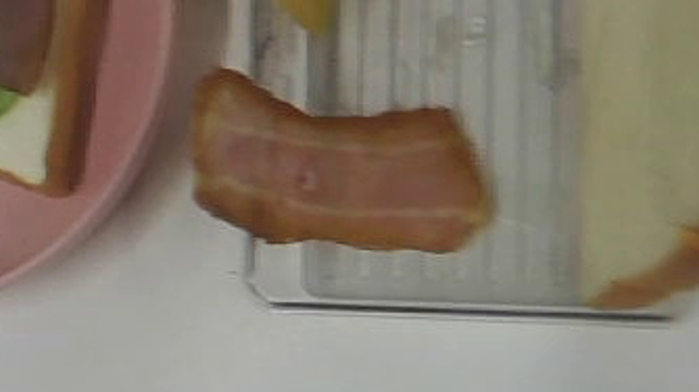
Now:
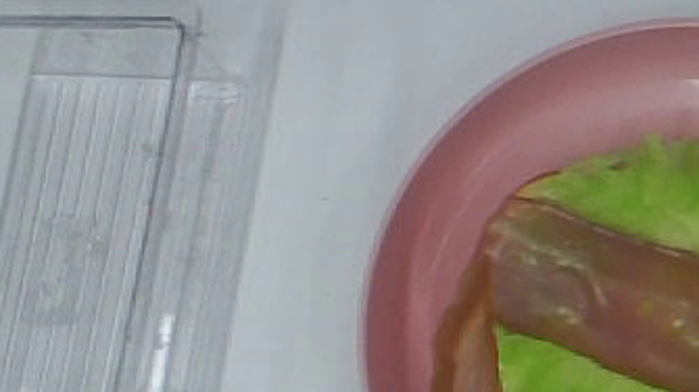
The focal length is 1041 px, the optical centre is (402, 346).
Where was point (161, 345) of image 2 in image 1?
out of view
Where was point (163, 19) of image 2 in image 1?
out of view
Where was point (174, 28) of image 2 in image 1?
out of view
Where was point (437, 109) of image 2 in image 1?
out of view
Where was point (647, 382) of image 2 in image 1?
out of view
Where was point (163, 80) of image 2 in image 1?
out of view
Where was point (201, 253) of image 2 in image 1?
out of view
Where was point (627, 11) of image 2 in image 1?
out of view
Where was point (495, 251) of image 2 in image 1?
out of view
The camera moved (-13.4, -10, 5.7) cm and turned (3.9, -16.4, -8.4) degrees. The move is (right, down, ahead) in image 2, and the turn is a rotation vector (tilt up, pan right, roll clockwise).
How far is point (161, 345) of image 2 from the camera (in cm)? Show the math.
In image 1: out of view, so can't triangulate
Depth ≈ 43.7 cm
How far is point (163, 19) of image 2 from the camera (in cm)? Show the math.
In image 1: out of view, so can't triangulate
Depth ≈ 40.0 cm
